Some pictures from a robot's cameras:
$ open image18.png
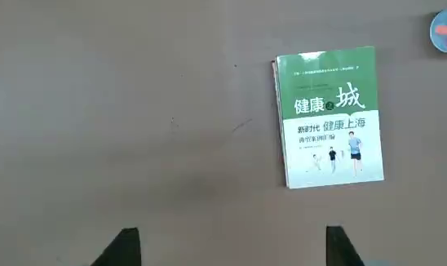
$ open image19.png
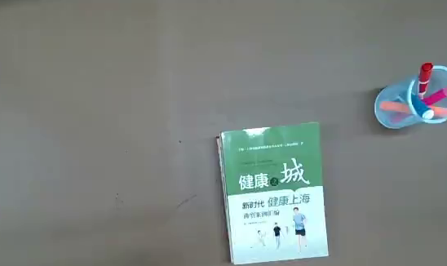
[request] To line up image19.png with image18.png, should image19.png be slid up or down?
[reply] up
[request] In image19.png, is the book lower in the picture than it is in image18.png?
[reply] yes
